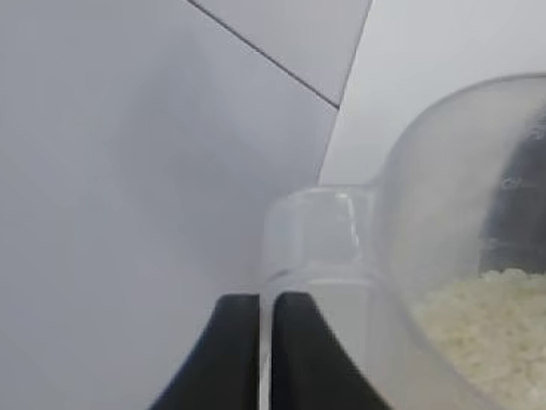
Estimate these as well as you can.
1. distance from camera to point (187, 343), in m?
Maybe 0.470 m.
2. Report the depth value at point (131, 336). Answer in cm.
Around 44.3 cm.
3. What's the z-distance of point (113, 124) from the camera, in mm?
Around 430 mm.
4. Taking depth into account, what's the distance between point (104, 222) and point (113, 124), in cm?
5.5 cm
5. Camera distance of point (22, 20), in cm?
Approximately 38.9 cm.
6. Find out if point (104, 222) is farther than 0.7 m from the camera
no
